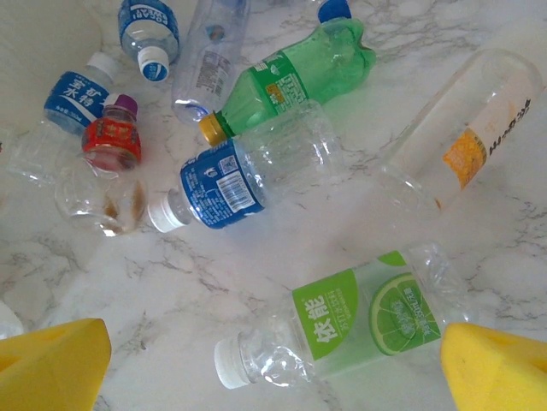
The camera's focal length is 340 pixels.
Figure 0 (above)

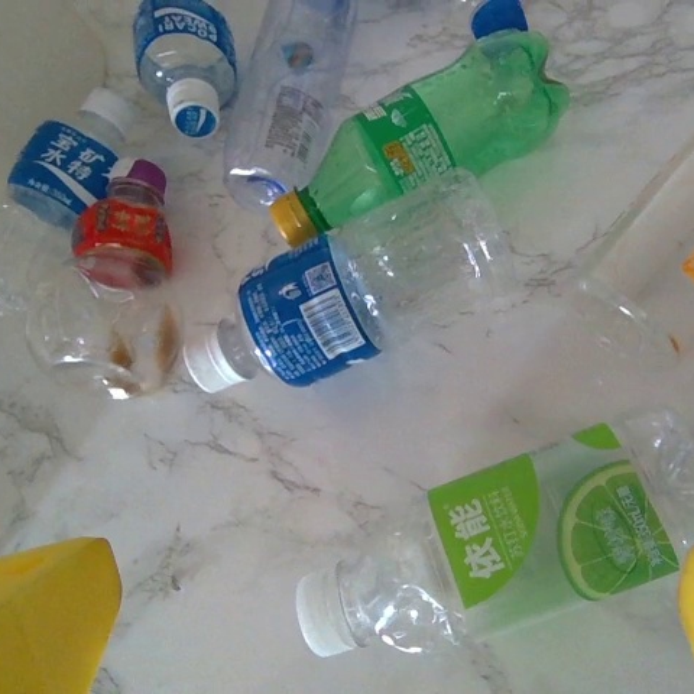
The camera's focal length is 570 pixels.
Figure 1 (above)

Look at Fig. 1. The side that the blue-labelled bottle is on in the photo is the left.
